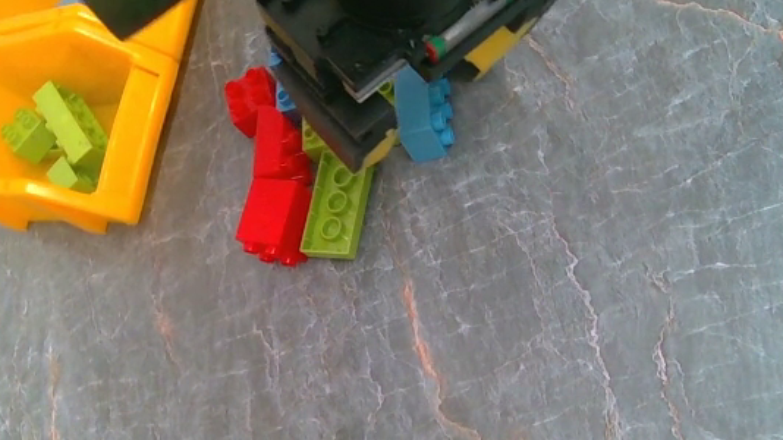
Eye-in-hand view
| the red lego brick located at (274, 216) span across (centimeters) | 3.6 |
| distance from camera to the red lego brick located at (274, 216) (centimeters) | 32.2 |
